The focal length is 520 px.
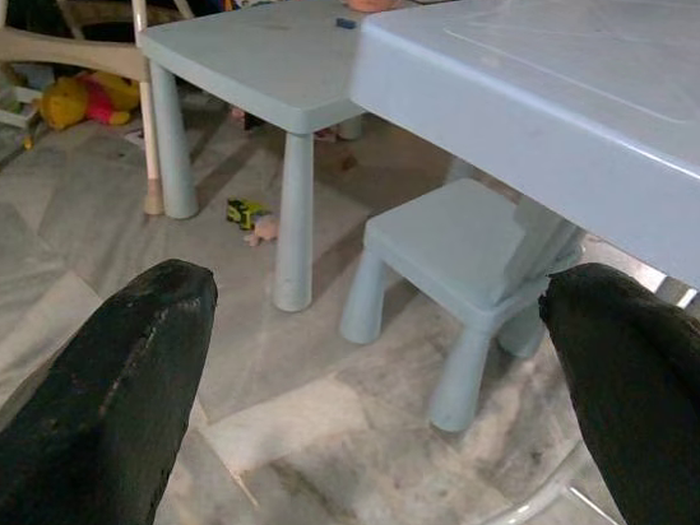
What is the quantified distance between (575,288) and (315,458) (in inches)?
32.76

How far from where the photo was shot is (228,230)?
1.261 meters

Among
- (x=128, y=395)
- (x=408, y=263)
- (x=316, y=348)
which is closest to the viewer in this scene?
(x=128, y=395)

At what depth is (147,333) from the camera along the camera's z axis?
7.0 centimetres

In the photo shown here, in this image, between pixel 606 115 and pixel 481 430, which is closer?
pixel 606 115

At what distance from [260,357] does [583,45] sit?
2.670 feet

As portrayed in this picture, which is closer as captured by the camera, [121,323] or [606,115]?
[121,323]

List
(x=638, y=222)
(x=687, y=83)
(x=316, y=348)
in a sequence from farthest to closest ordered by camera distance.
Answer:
(x=316, y=348) > (x=687, y=83) > (x=638, y=222)

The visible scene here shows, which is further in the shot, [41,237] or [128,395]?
[41,237]

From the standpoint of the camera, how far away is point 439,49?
27.1 cm

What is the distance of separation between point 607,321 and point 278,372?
92.2 cm

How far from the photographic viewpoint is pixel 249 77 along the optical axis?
2.916 ft

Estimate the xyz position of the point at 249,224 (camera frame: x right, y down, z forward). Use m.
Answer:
(-0.242, -0.091, 1.243)

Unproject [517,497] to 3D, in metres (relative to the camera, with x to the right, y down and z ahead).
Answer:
(0.267, 0.376, 0.839)

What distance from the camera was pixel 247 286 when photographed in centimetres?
112.6

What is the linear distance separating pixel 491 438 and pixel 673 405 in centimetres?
91.0

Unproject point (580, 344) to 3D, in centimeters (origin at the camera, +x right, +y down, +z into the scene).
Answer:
(4.1, 1.4, 9.2)

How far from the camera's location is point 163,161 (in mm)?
1176

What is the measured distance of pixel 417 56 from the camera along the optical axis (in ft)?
0.900

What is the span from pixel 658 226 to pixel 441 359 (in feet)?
2.708

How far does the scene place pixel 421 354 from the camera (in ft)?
3.371

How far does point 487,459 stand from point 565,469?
0.199 meters

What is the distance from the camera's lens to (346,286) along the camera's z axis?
3.781 ft
